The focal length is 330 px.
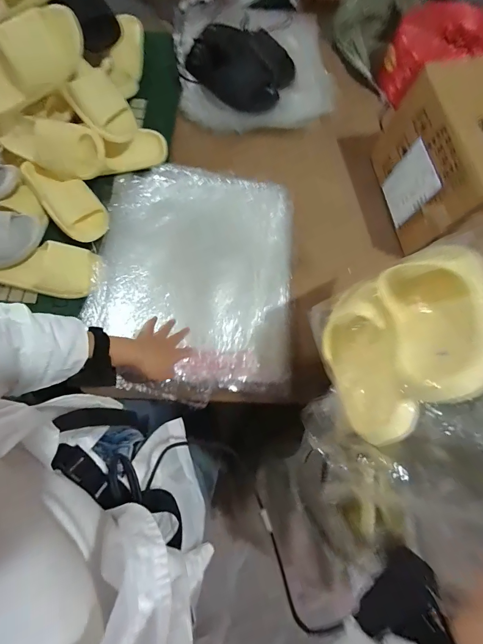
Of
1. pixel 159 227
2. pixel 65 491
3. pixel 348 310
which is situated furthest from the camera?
pixel 159 227

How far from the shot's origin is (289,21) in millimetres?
815

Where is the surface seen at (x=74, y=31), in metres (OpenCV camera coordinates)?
(-0.303, -0.524, 0.527)

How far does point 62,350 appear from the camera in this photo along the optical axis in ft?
1.281

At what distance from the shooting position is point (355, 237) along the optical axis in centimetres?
100.9

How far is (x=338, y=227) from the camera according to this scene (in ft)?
3.299

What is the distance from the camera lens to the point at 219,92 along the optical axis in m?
0.728

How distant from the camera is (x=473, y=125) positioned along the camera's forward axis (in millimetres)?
542

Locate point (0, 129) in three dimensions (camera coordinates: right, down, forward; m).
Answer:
(-0.513, -0.407, 0.624)

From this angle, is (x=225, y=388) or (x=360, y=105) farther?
(x=360, y=105)

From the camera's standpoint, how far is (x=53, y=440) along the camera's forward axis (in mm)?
313

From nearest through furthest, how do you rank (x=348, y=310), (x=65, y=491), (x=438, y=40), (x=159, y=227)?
(x=65, y=491) < (x=348, y=310) < (x=159, y=227) < (x=438, y=40)

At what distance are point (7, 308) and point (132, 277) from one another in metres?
0.292

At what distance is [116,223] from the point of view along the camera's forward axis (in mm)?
659

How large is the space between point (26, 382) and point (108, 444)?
0.122 m

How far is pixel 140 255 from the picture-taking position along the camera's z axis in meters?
0.656

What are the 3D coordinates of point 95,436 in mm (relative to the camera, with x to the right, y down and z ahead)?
(-169, 128, 373)

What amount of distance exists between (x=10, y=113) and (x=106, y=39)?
24.4 cm

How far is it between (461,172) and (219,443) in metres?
0.943

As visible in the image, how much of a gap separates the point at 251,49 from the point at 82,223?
0.508 metres

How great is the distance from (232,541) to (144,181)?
1076mm

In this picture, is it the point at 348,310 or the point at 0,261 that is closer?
the point at 348,310

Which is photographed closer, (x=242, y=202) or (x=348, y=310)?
(x=348, y=310)
